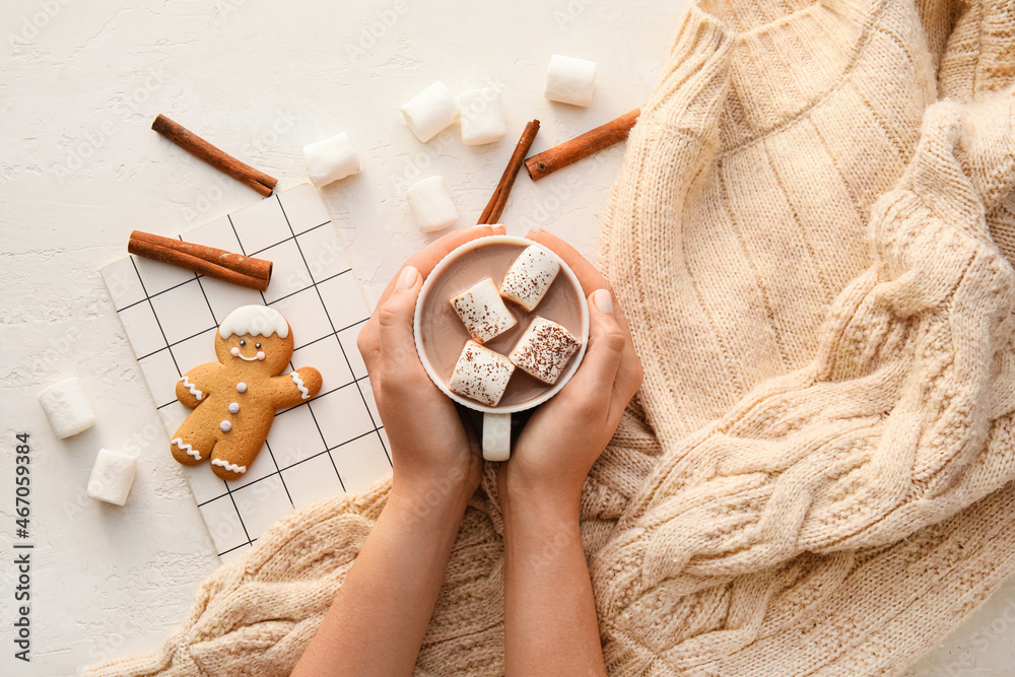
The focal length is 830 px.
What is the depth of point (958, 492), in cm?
42.3
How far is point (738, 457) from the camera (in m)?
0.44
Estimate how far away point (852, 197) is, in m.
0.47
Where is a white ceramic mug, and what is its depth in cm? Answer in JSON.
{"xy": [499, 412], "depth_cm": 38.9}
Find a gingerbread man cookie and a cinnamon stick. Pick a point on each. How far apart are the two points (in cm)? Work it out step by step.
Gingerbread man cookie: pixel (241, 391), depth ≈ 49.2 cm
Cinnamon stick: pixel (202, 260), depth ≈ 50.2 cm
Gap in the image plane ≈ 8.3 cm
Depth gap = 50.2 − 49.2 = 1.0 cm
Straight-line distance = √(gap in the image plane² + depth gap²) = √(8.3² + 1.0²) = 8.4 cm
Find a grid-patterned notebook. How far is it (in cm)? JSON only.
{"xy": [322, 342], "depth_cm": 50.6}
